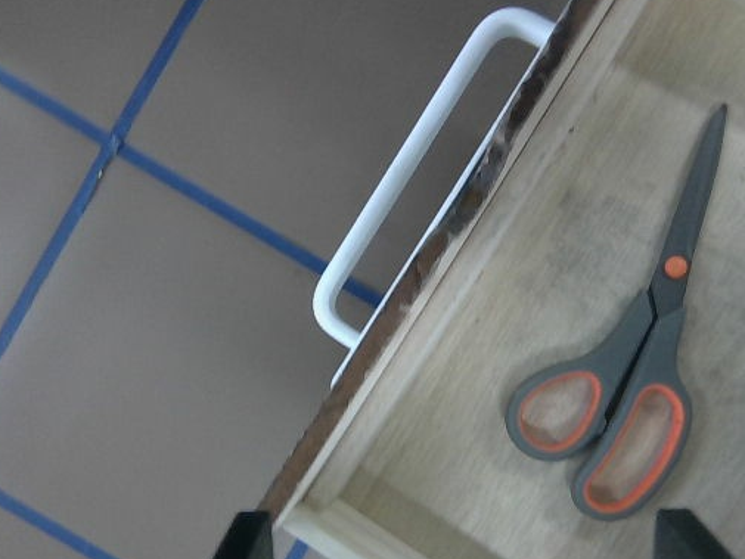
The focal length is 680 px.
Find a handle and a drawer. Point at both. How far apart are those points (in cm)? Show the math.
Handle: at (636, 453), depth: about 31.2 cm
Drawer: at (407, 483), depth: about 32.2 cm
Offset in the image plane: about 10.6 cm
Depth offset = 32.2 - 31.2 = 1.0 cm
Straight-line distance = sqrt(offset in the image plane^2 + depth offset^2) = sqrt(10.6^2 + 1.0^2) = 10.6 cm
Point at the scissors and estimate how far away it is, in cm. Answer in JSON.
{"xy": [620, 398], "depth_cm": 31.2}
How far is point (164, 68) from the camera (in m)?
0.458
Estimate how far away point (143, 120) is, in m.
0.458
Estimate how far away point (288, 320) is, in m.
0.453
